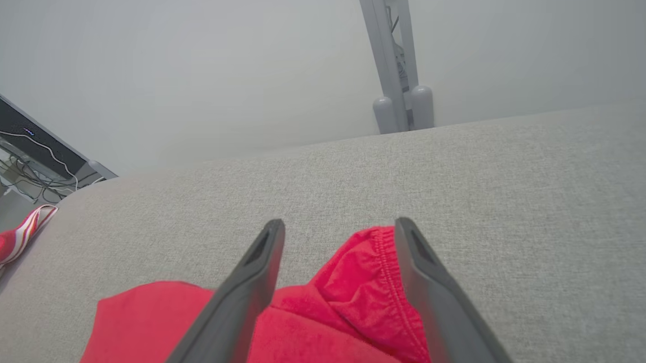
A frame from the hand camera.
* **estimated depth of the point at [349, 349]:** 0.131 m
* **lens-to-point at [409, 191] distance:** 0.235 m
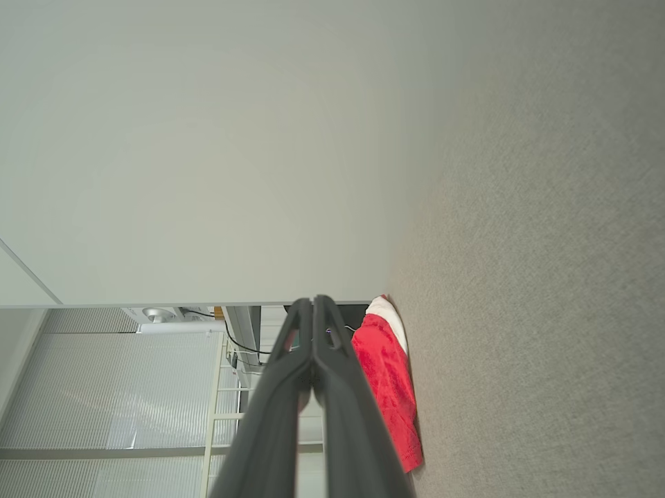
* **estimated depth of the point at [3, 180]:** 0.554 m
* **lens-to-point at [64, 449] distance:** 1.843 m
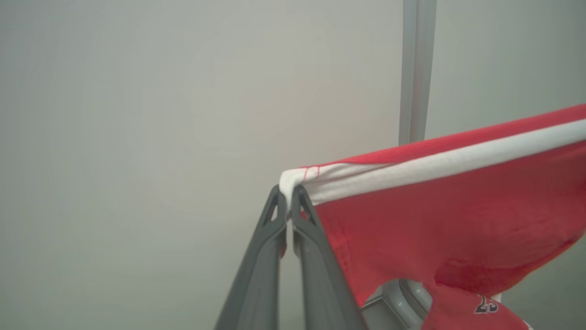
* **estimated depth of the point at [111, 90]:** 0.248 m
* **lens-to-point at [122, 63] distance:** 0.242 m
